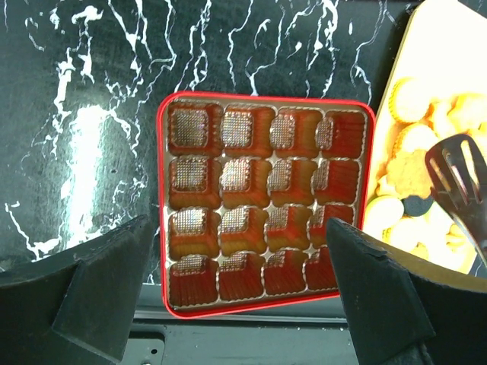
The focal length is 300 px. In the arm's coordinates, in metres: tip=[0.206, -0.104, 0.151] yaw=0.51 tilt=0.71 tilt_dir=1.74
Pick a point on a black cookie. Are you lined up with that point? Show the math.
Black cookie: pixel (416, 205)
Where the gripper would land if lowered straight down: (201, 177)
Gap right in the image ≈ 0.247 m
Gap up in the image ≈ -0.041 m
Image right, in the arm's axes = (cos(yaw), sin(yaw)) = (cos(0.51), sin(0.51)) = (0.873, 0.488)
Image up, in the arm's axes = (-sin(yaw), cos(yaw)) = (-0.488, 0.873)
Move = gap right × image right + gap up × image up = 0.247 × (0.873, 0.488) + (-0.041) × (-0.488, 0.873) = (0.236, 0.085) m
New position = tip + move = (0.206, -0.104) + (0.236, 0.085) = (0.442, -0.019) m
Length of the move = √(0.236² + 0.085²) = 0.251 m
Lined up (within 0.02 m)? 0.251 ≥ 0.02, so no
